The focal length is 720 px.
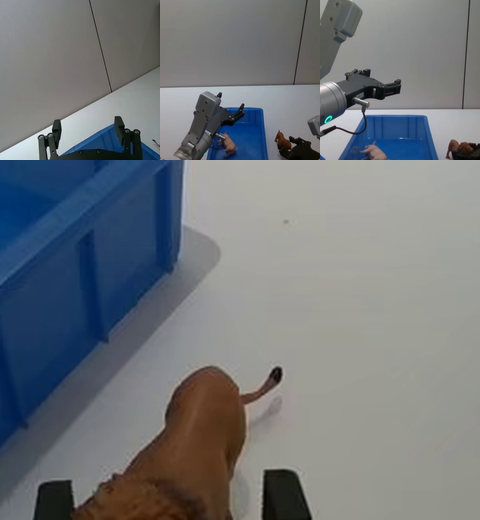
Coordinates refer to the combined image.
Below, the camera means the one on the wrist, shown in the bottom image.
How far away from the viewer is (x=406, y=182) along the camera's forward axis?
0.355 meters

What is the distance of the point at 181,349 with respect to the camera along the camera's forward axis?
271mm

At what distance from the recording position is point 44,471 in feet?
0.749

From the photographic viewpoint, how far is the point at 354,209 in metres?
0.337

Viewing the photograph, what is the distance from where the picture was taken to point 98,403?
250 mm

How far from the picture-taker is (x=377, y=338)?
282mm

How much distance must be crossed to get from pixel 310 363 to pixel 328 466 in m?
0.045

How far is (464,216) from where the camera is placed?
0.339m

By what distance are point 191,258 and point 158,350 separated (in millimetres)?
55

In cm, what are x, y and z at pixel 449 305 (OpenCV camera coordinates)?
(8.3, -1.4, 29.7)

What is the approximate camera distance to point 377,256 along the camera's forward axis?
0.316 meters

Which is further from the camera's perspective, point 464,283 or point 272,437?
point 464,283

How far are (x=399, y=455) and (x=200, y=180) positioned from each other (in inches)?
6.69

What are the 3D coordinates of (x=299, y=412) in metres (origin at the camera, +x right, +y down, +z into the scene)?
(0.020, 0.025, 0.255)

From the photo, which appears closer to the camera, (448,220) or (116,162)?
(116,162)

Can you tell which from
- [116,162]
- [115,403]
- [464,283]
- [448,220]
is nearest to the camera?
[116,162]

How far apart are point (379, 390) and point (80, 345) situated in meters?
0.109
